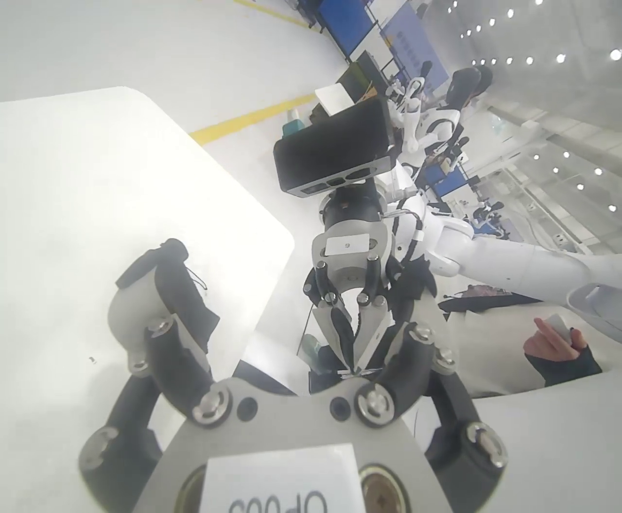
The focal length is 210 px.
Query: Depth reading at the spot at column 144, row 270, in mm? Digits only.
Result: 86
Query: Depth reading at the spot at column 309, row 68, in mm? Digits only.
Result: 3612
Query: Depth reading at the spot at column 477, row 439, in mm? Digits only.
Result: 61
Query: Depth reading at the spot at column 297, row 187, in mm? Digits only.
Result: 130
